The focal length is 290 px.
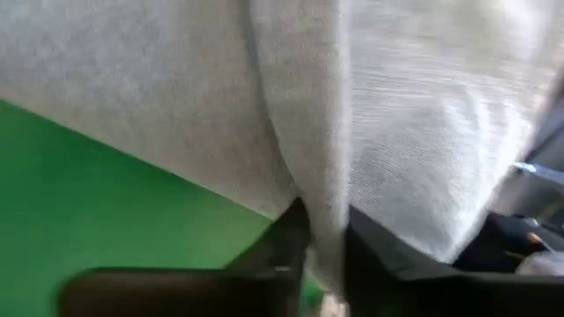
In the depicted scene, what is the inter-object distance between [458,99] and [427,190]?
46 millimetres

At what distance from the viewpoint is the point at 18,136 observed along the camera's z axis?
0.084 meters

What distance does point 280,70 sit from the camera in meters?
0.092

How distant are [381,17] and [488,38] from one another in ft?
0.206

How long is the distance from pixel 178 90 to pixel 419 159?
0.355 feet

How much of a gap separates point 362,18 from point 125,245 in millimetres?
129

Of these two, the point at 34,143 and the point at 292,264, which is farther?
the point at 34,143

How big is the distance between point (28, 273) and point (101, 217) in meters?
0.031

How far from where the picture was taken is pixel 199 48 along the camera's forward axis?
92 mm

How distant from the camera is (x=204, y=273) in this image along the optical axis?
3.5 cm

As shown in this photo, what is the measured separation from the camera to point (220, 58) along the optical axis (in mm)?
94

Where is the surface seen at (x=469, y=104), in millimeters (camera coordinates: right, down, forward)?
(91, -28, 139)

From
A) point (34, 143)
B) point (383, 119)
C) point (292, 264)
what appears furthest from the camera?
point (383, 119)

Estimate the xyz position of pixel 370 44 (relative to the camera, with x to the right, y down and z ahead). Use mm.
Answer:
(35, -48, 116)

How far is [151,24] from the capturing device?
8.5cm

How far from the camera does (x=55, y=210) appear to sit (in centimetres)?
9.6

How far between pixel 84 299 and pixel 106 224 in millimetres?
79

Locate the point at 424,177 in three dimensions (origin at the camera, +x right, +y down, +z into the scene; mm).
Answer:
(67, 8, 135)

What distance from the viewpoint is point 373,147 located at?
12.5 cm

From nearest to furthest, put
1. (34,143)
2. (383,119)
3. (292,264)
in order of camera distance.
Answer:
1. (292,264)
2. (34,143)
3. (383,119)

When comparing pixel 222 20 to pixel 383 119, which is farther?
pixel 383 119

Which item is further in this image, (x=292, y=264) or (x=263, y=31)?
(x=263, y=31)

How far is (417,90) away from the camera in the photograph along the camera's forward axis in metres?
0.128
